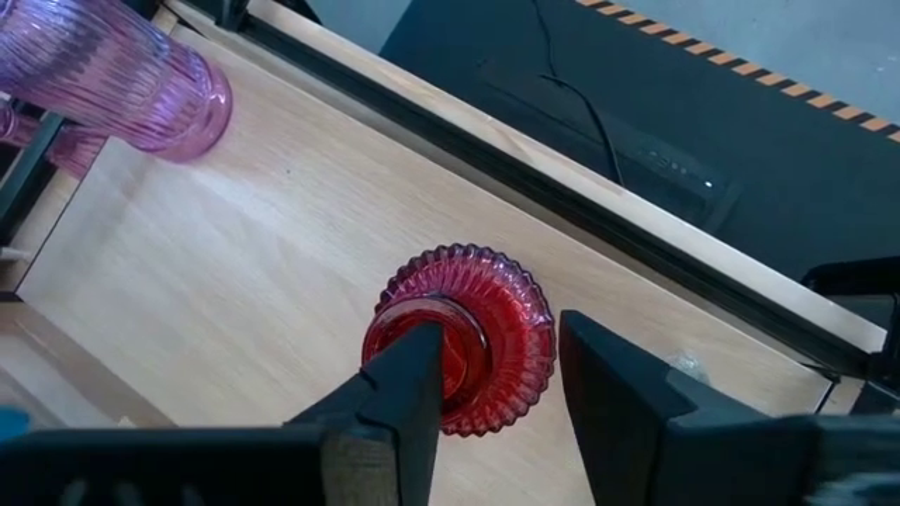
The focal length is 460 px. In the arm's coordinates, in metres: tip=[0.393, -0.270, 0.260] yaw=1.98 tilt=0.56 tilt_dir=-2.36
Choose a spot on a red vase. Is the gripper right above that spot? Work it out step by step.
Red vase: pixel (464, 336)
Where the gripper would land: (503, 331)
Offset right in the image ≈ -0.007 m
Offset up in the image ≈ -0.001 m
Image right, in the arm's axes = (cos(yaw), sin(yaw)) = (cos(1.98), sin(1.98)) = (-0.398, 0.917)
Image up, in the arm's axes = (-sin(yaw), cos(yaw)) = (-0.917, -0.398)
Move = offset right × image right + offset up × image up = -0.007 × (-0.398, 0.917) + (-0.001) × (-0.917, -0.398) = (0.004, -0.006) m
New position = tip + move = (0.393, -0.270) + (0.004, -0.006) = (0.397, -0.276) m
Distance to move = √(0.004² + (-0.006)²) = 0.007 m
Lined up (within 0.02 m)? 0.007 < 0.02, so yes
